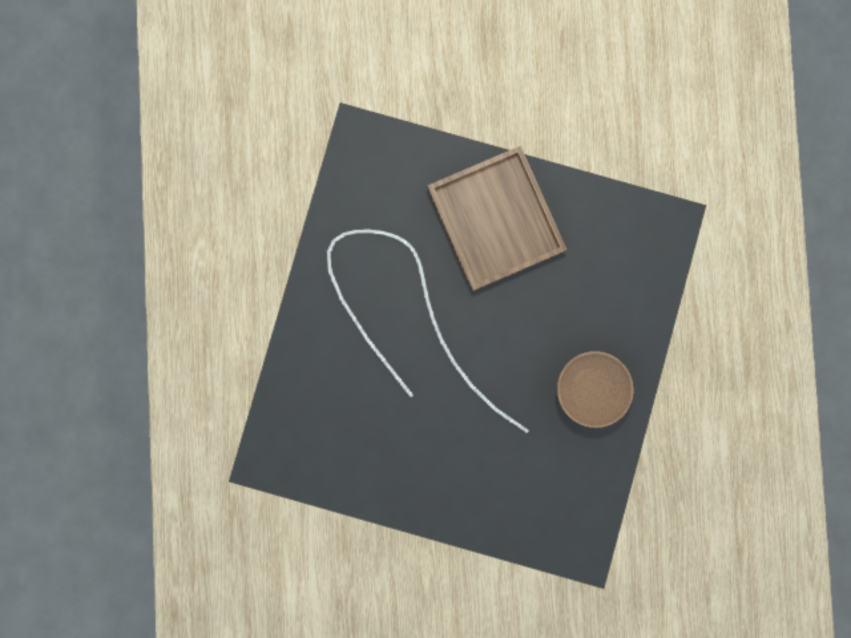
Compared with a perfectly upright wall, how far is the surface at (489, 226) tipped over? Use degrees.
around 90°
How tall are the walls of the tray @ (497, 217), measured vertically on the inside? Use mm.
around 11 millimetres
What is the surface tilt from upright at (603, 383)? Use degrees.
around 89°
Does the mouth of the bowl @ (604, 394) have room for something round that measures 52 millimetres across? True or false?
true
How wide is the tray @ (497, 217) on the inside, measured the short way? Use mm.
around 104 millimetres
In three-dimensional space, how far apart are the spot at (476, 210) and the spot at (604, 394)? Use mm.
around 255 millimetres
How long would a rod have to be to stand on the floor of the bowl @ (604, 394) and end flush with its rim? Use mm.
around 20 millimetres
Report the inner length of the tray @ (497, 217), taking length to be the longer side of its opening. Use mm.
around 119 millimetres
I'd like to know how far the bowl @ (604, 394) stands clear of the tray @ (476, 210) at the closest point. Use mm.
around 114 millimetres
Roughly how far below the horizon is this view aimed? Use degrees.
around 87°
